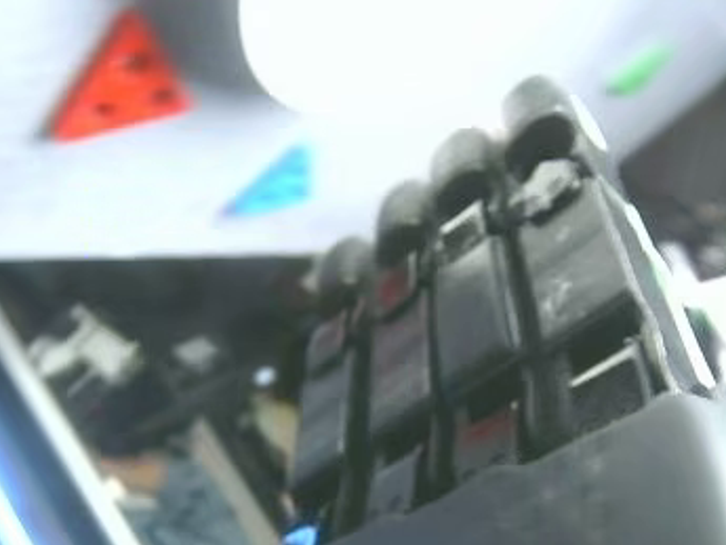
What's the distance from my viewpoint to the spot at pixel <45, 68>? Use a full sentence.
Looking through the camera, the spot at pixel <45, 68> is about 23.8cm away.

Camera-to-spot at pixel <26, 64> range? Use a full sentence.
The spot at pixel <26, 64> is at a depth of 23.2cm.

What is the depth value of the spot at pixel <9, 503>? Use a full sentence.
The camera is separated from the spot at pixel <9, 503> by 48.3cm.

Quick one: the spot at pixel <697, 144> or the spot at pixel <70, 493>, which is farther out from the camera? Use a full sentence.
Out of the spot at pixel <70, 493> and the spot at pixel <697, 144>, the one further from the camera is the spot at pixel <697, 144>.

How far off is the spot at pixel <70, 493> from the spot at pixel <9, 503>? Use a full sentence.
The spot at pixel <9, 503> and the spot at pixel <70, 493> are 4.9cm apart.

how far away is the spot at pixel <26, 64> from the spot at pixel <697, 144>
Use a full sentence.
As the crow flies, the spot at pixel <697, 144> to the spot at pixel <26, 64> is 82.4cm.

